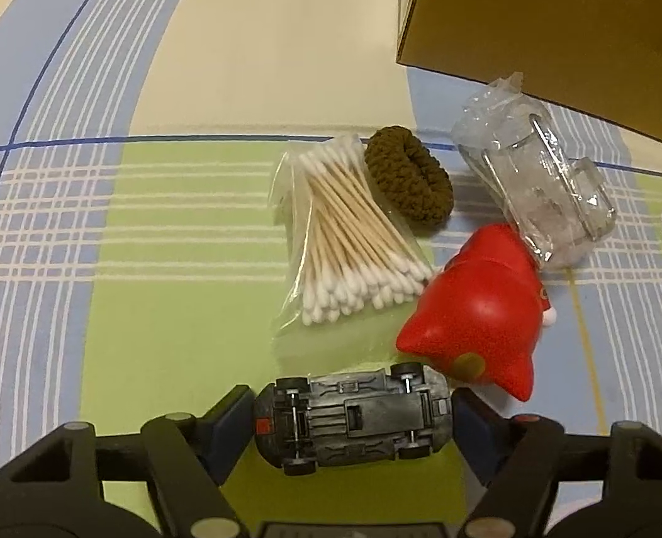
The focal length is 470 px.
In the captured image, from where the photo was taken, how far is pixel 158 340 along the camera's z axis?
0.562 feet

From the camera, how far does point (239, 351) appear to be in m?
0.17

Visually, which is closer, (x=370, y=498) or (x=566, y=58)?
(x=370, y=498)

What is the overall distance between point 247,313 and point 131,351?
49 mm

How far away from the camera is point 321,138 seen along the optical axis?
221 mm

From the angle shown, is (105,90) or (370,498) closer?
(370,498)

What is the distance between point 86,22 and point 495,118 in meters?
0.26

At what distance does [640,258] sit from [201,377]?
226 mm

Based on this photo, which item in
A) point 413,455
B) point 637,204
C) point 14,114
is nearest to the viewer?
point 413,455

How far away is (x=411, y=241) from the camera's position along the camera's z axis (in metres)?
0.19

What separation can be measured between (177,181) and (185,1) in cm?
14.6

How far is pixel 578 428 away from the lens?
172mm

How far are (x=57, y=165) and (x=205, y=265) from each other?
9.8cm

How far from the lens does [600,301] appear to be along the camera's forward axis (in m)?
0.20

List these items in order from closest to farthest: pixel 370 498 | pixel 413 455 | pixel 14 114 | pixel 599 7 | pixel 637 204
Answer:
pixel 413 455, pixel 370 498, pixel 599 7, pixel 14 114, pixel 637 204

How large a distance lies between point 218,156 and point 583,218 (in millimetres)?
158

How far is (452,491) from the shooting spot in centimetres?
15.8

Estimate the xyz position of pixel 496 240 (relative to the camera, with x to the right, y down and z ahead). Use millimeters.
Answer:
(63, -11, 171)

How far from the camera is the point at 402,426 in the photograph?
131mm

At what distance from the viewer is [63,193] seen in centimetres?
19.3

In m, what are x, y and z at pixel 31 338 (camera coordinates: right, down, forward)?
(-0.124, 0.027, 0.164)

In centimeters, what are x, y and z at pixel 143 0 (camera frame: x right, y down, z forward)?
(-12.6, -17.7, 25.5)

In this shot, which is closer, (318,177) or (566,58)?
(318,177)
